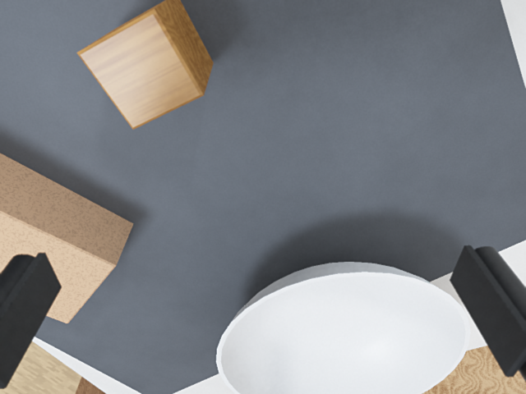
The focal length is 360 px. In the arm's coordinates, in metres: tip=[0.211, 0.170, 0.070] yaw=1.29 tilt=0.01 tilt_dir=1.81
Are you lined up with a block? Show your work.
Block: at (150, 63)
Where the gripper would land: (253, 112)
Gap right in the image ≈ -0.036 m
Gap up in the image ≈ 0.038 m
Image right, in the arm's axes = (cos(yaw), sin(yaw)) = (cos(1.29), sin(1.29)) = (0.277, 0.961)
Image up, in the arm's axes = (-sin(yaw), cos(yaw)) = (-0.961, 0.277)
Move = gap right × image right + gap up × image up = -0.036 × (0.277, 0.961) + 0.038 × (-0.961, 0.277) = (-0.046, -0.024) m
New position = tip + move = (0.211, 0.170) + (-0.046, -0.024) = (0.165, 0.146) m
Length of the move = √((-0.046)² + (-0.024)²) = 0.052 m
Lined up (within 0.02 m)? 0.052 ≥ 0.02, so no
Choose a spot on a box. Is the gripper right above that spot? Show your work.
Box: at (58, 232)
Where the gripper would land: (253, 112)
Gap right in the image ≈ -0.101 m
Gap up in the image ≈ -0.049 m
Image right, in the arm's axes = (cos(yaw), sin(yaw)) = (cos(1.29), sin(1.29)) = (0.277, 0.961)
Image up, in the arm's axes = (-sin(yaw), cos(yaw)) = (-0.961, 0.277)
Move = gap right × image right + gap up × image up = -0.101 × (0.277, 0.961) + (-0.049) × (-0.961, 0.277) = (0.019, -0.111) m
New position = tip + move = (0.211, 0.170) + (0.019, -0.111) = (0.230, 0.059) m
Length of the move = √(0.019² + (-0.111)²) = 0.113 m
Lined up (within 0.02 m)? 0.113 ≥ 0.02, so no
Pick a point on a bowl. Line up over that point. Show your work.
Bowl: at (343, 334)
Where the gripper would land: (253, 112)
Gap right in the image ≈ 0.070 m
Gap up in the image ≈ -0.187 m
Image right, in the arm's axes = (cos(yaw), sin(yaw)) = (cos(1.29), sin(1.29)) = (0.277, 0.961)
Image up, in the arm's axes = (-sin(yaw), cos(yaw)) = (-0.961, 0.277)
Move = gap right × image right + gap up × image up = 0.070 × (0.277, 0.961) + (-0.187) × (-0.961, 0.277) = (0.199, 0.015) m
New position = tip + move = (0.211, 0.170) + (0.199, 0.015) = (0.410, 0.185) m
Length of the move = √(0.199² + 0.015²) = 0.200 m
Already lined up (within 0.02 m)? 0.200 ≥ 0.02, so no
